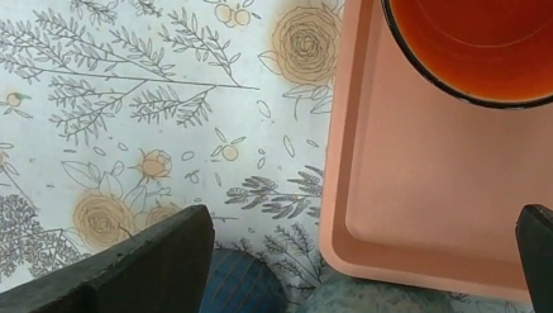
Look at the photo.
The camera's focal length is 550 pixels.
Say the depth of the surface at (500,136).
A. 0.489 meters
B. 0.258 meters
B. 0.258 meters

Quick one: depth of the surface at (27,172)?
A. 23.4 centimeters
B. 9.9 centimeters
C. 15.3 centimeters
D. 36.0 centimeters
D. 36.0 centimeters

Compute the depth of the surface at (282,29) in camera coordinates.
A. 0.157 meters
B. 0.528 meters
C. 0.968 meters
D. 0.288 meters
D. 0.288 meters

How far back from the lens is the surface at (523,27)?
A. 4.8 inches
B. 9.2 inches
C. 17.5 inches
B. 9.2 inches

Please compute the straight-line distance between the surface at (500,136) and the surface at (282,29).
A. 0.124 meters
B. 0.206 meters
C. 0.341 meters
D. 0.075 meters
A. 0.124 meters

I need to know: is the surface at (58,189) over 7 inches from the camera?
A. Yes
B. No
A. Yes

